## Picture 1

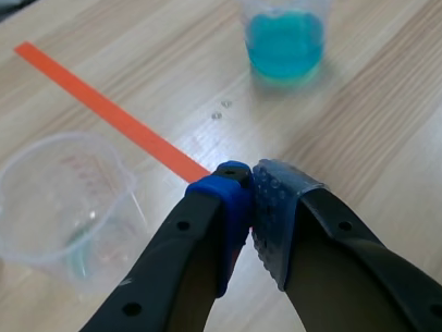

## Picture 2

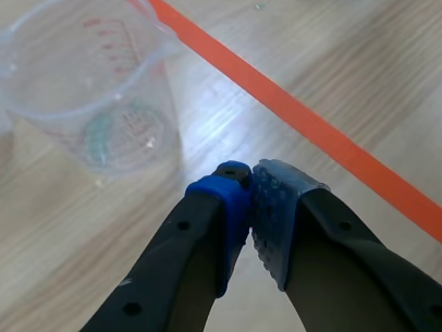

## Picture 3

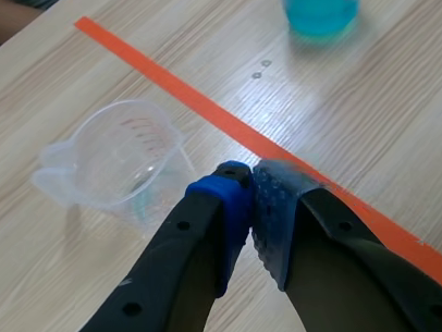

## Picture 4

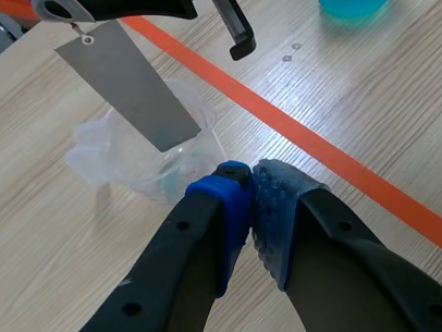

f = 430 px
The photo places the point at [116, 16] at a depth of 22.7 cm.
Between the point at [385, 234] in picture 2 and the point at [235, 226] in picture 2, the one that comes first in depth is the point at [235, 226] in picture 2.
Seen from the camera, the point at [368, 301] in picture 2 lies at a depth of 7.3 cm.
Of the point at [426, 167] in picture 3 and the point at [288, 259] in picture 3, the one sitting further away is the point at [426, 167] in picture 3.
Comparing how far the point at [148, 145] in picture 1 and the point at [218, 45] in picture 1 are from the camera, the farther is the point at [218, 45] in picture 1.
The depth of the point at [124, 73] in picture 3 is 48.6 cm.
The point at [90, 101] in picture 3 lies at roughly 47.6 cm from the camera.
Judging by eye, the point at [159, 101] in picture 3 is 45.3 cm from the camera.
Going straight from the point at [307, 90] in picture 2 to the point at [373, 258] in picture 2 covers 24.9 cm.
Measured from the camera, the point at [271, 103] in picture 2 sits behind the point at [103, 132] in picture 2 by 8.1 cm.
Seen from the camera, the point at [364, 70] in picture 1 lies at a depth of 42.4 cm.
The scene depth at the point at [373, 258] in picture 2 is 7.6 cm.
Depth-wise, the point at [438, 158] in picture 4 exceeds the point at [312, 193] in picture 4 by 24.6 cm.
